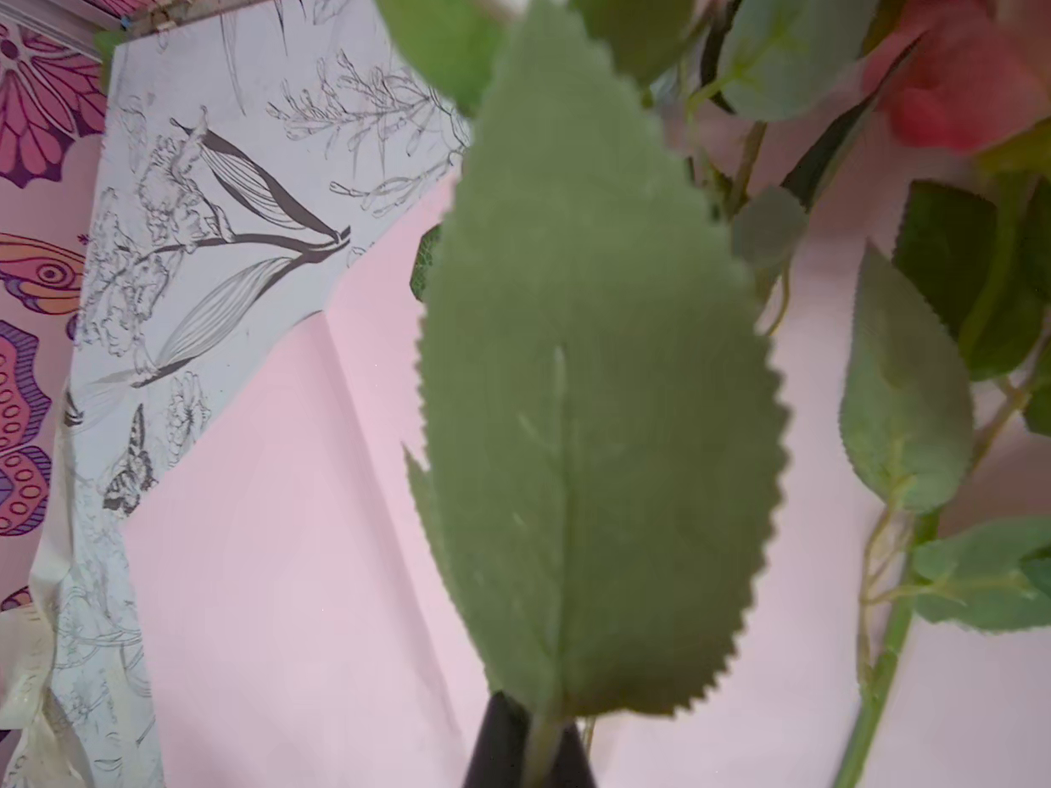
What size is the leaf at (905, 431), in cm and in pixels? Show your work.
True size ≈ 4.9 cm
Endpoints: (895, 507), (923, 298)
Apparent size = √((923 − 895)² + (507 − 298)²) = 211 px
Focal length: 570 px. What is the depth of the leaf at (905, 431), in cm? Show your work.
Depth = focal length × true size ÷ apparent size = 570 × 4.9 ÷ 211 = 13.2 cm
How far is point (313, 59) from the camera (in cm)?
32.2
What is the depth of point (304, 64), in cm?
32.6
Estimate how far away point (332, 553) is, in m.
0.290
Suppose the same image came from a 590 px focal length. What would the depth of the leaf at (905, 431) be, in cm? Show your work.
Depth = focal length × true size ÷ apparent size = 590 × 4.9 ÷ 211 = 13.7 cm
